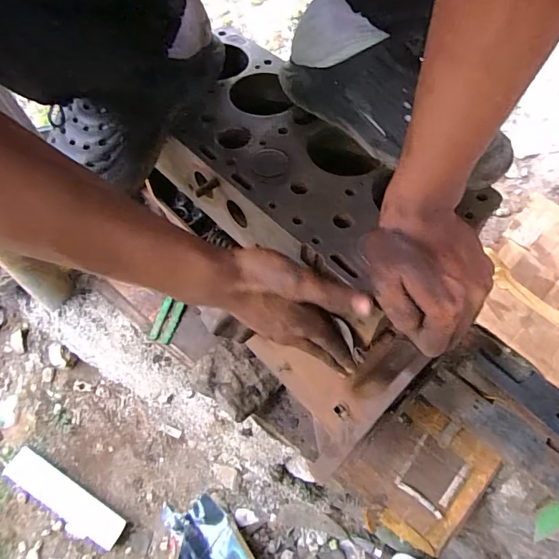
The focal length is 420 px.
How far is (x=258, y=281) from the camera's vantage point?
1.102 feet

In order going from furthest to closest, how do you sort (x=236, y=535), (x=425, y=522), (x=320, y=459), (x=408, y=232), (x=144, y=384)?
(x=236, y=535)
(x=144, y=384)
(x=425, y=522)
(x=320, y=459)
(x=408, y=232)

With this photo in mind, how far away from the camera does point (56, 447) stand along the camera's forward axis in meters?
1.16

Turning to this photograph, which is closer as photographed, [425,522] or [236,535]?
[425,522]

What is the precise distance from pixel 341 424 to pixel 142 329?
1.736 feet

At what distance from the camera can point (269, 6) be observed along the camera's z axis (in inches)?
60.22

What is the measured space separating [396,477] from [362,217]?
56.5 cm

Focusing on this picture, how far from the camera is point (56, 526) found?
1.08 m

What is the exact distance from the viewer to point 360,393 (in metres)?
0.50

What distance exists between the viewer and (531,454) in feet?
2.29

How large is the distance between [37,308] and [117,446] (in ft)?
1.49

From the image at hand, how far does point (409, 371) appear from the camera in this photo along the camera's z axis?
1.539 feet

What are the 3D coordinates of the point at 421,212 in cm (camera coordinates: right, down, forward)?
(10.9, -5.1, 31.7)

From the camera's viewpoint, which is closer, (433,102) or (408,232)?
(433,102)

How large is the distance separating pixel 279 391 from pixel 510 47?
69.3 centimetres

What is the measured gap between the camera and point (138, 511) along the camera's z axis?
1.09m

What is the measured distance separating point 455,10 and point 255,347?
1.680 feet

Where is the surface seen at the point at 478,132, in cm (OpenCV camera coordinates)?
(12.9, -9.5, 26.9)

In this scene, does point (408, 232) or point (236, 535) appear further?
point (236, 535)

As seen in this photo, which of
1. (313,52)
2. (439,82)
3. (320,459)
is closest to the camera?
(439,82)

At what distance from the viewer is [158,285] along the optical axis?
306 mm

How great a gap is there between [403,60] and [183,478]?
1.12 metres

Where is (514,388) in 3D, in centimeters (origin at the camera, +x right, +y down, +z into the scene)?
(42.3, 19.5, 74.3)
